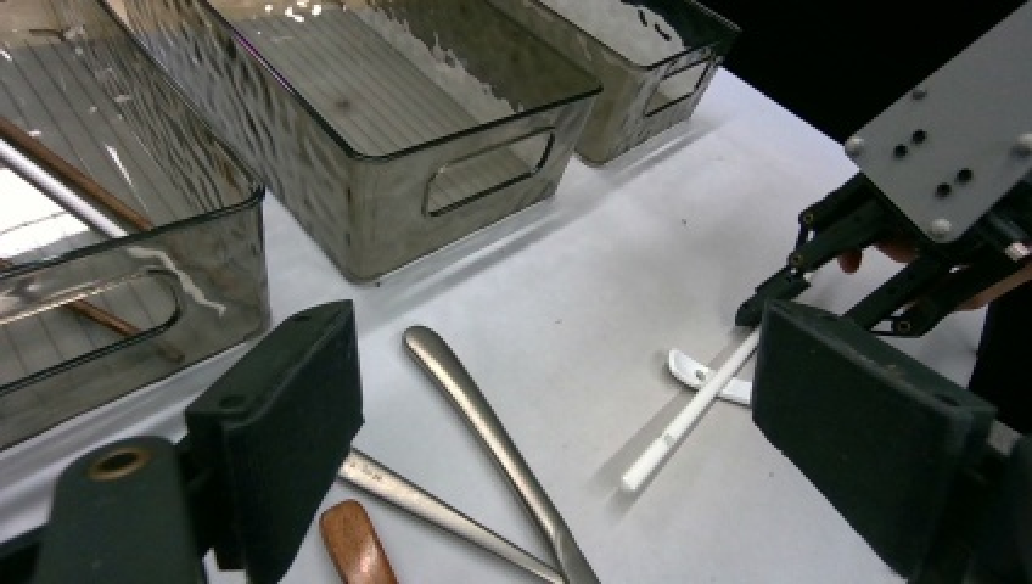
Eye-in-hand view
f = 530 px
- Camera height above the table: 20.7 centimeters
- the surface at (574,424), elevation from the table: 0.0 centimeters
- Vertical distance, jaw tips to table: 12.0 centimeters
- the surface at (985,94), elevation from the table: 15.6 centimeters
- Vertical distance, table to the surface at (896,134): 13.3 centimeters
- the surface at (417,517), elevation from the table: 0.0 centimeters
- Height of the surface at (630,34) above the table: 3.1 centimeters
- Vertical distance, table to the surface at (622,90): 5.9 centimeters
